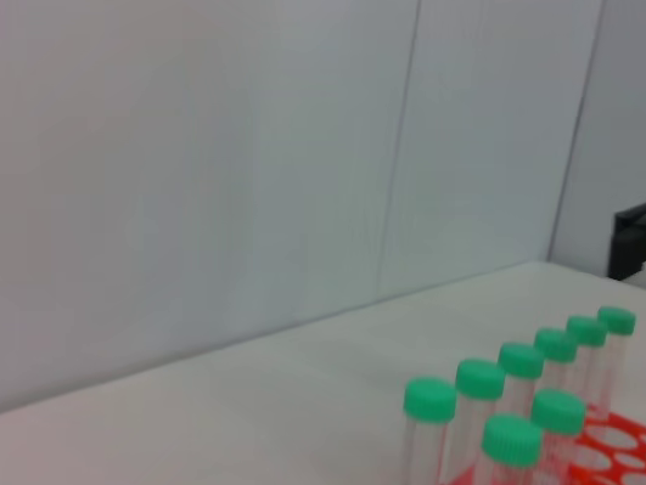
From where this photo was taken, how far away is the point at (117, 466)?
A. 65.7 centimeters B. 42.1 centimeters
B.
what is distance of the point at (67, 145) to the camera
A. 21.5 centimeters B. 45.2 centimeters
B.
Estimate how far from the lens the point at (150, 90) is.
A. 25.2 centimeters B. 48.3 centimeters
B.
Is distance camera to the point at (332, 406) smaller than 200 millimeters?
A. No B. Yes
A.
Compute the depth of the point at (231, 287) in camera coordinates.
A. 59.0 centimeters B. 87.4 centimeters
A.
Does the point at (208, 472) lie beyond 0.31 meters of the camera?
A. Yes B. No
A.
